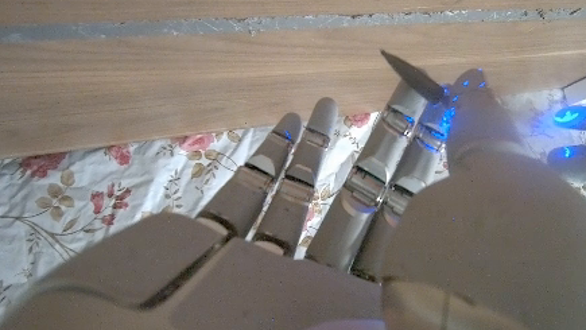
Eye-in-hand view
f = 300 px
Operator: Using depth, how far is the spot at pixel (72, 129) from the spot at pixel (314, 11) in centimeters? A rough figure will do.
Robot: 33 centimeters.
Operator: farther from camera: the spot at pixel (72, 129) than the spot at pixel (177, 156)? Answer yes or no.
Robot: No.
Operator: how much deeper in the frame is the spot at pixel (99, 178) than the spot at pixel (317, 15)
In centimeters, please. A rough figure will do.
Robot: 22 centimeters.
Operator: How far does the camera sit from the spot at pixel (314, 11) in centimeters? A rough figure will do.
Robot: 28 centimeters.
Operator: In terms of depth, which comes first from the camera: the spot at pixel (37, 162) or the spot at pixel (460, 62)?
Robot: The spot at pixel (460, 62).
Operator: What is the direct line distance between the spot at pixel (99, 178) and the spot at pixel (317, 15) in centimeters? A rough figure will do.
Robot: 40 centimeters.
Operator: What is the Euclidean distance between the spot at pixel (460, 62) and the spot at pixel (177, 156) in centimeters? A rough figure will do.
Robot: 46 centimeters.
